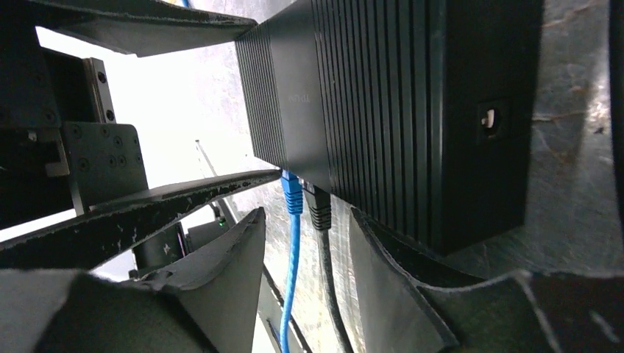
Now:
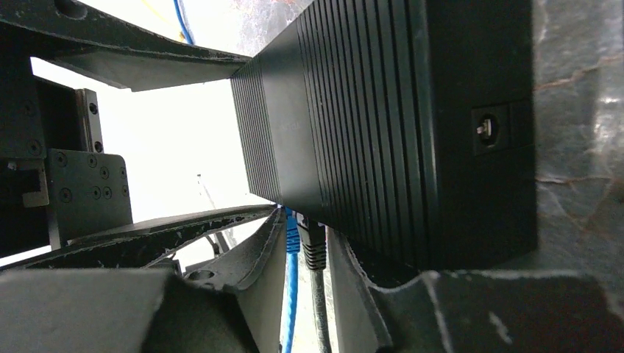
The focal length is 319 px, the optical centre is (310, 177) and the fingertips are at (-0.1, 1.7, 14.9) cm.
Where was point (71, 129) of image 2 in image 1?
[82, 98]
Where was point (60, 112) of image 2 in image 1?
[70, 81]
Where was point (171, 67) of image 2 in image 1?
[173, 32]
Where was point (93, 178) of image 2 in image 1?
[108, 147]
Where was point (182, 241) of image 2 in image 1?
[193, 206]
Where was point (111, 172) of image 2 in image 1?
[124, 141]
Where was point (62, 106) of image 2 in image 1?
[71, 75]
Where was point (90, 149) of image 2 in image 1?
[102, 118]
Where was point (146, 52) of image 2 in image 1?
[145, 18]
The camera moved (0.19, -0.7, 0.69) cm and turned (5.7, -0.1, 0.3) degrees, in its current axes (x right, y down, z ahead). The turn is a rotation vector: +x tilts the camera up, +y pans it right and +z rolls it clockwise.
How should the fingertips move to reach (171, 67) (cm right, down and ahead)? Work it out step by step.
Same point in image 1: (173, 32)
Lens distortion: too large to triangulate
Depth ~ 14.7 cm
Right of the camera = (x - centre x) * depth / focal length = (171 - 310) * 14.7 / 319 = -6.4 cm
Down from the camera = (y - centre y) * depth / focal length = (67 - 177) * 14.7 / 319 = -5.1 cm
Offset = (right, down, depth) - fingertips = (-6.4, -5.1, 14.7) - (-0.1, 1.7, 14.9) = (-6.3, -6.8, -0.2) cm
Between the fingers? no
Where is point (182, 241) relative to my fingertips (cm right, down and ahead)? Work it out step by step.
Same point in image 1: (193, 206)
Lens distortion: small
Corrected for the turn = (193, 206) rotated by (-5.7, 0.1, -0.3) degrees = (192, 239)
Parallax in x = 192 - 182 = 10 px
Pixels from centre = 192 - 310 = -118 px
Depth = (focal length * move right - pixels from centre * move ahead) / parallax = (319 * 0.19 - (-118) * 0.69) / 10 = (60.61 - (-81.42)) / 10 = 142.03 / 10 = 14.2 cm
Right of the camera = (x - centre x) * depth / focal length = (182 - 310) * 14.2 / 319 = -5.7 cm
Down from the camera = (y - centre y) * depth / focal length = (241 - 177) * 14.2 / 319 = 2.8 cm
Offset = (right, down, depth) - fingertips = (-5.7, 2.8, 14.2) - (-0.1, 1.7, 14.9) = (-5.6, 1.1, -0.7) cm
Between the fingers? no
